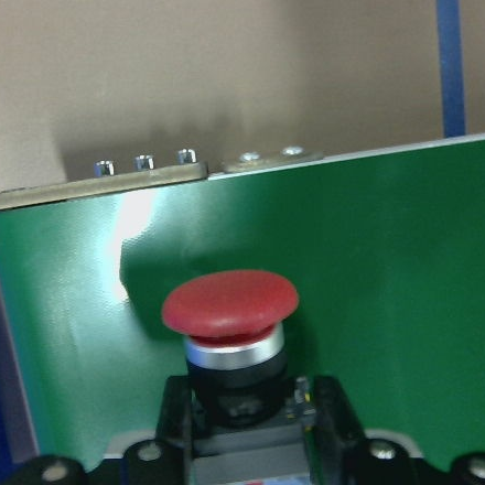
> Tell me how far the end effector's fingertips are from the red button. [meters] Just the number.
0.038
